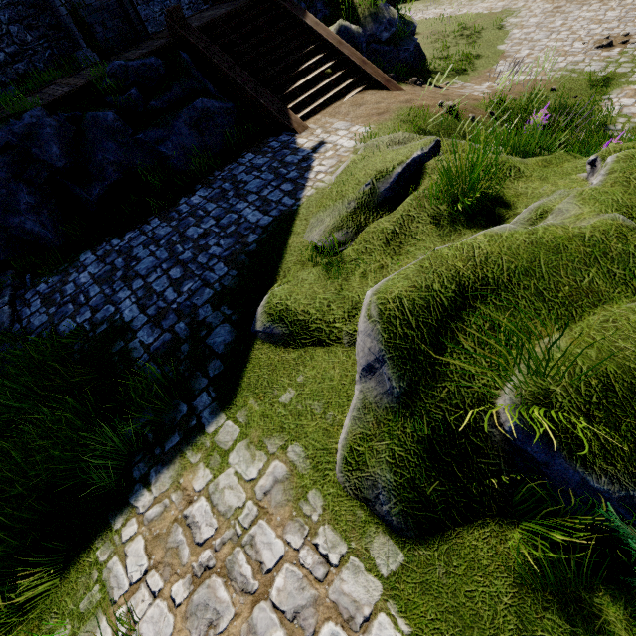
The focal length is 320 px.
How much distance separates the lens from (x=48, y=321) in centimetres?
573

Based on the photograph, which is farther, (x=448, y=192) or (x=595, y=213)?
(x=448, y=192)

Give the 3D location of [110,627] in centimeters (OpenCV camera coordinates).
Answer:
(-174, 260, 267)

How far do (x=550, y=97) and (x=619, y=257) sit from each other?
407 inches

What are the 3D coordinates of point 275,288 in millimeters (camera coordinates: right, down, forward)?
(-592, -411, 4461)

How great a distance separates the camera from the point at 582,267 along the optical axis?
2645mm

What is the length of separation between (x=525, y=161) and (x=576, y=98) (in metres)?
7.51

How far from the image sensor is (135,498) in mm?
3324

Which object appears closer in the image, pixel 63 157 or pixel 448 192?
pixel 448 192

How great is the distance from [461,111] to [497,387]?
7.65 m

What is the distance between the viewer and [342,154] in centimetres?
669

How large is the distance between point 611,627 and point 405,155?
5329 millimetres

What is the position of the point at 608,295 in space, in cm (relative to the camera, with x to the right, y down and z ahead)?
(230, -18, 252)

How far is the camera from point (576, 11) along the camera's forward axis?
12945 millimetres

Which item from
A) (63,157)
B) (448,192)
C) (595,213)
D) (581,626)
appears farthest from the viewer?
(63,157)

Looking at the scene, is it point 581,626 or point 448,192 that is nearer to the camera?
point 581,626

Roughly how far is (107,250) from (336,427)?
6368 millimetres

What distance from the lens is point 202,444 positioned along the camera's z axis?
3482mm

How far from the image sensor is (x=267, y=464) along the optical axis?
10.2 ft

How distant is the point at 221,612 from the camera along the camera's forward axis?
8.16 ft

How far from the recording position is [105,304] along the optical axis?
5.60m

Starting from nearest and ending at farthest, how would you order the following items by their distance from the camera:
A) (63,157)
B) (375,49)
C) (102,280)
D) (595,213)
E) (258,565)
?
(258,565) < (595,213) < (102,280) < (63,157) < (375,49)

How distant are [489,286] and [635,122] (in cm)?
945
